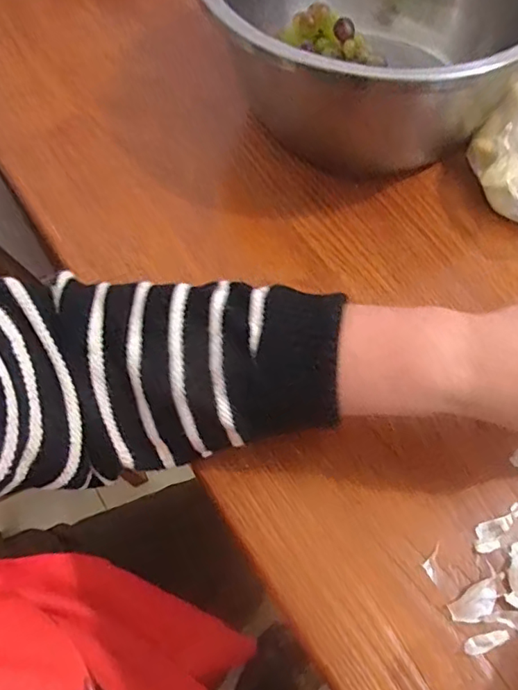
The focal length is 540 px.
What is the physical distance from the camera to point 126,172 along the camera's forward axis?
1.521 feet

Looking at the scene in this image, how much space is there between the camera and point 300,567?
0.296 metres

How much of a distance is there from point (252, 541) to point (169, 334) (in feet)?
0.428

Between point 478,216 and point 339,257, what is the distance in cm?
11.6

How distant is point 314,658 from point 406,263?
0.284m

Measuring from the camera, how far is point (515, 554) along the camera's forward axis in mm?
286

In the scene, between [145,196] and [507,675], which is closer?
[507,675]

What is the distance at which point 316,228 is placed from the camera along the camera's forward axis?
0.426 meters

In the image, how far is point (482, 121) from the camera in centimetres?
42.9

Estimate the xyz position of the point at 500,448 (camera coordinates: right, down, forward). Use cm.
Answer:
(15.4, 6.7, 32.3)

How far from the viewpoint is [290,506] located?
0.312 meters

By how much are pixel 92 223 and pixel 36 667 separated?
304 mm

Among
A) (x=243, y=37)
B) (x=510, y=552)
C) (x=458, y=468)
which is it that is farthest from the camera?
(x=243, y=37)

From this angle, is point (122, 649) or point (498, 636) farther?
point (122, 649)

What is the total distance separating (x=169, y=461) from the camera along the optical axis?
31.3 centimetres

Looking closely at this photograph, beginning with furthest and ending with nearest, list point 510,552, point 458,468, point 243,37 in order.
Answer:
point 243,37, point 458,468, point 510,552

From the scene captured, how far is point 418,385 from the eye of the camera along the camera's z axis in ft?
0.818

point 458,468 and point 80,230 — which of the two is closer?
point 458,468

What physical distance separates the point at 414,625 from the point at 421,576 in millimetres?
26

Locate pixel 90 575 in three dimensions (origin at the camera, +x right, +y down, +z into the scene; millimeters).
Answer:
(-145, 206, 477)

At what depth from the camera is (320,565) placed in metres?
0.295

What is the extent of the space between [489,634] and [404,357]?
160mm

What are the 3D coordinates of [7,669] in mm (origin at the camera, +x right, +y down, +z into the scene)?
(-104, 137, 226)
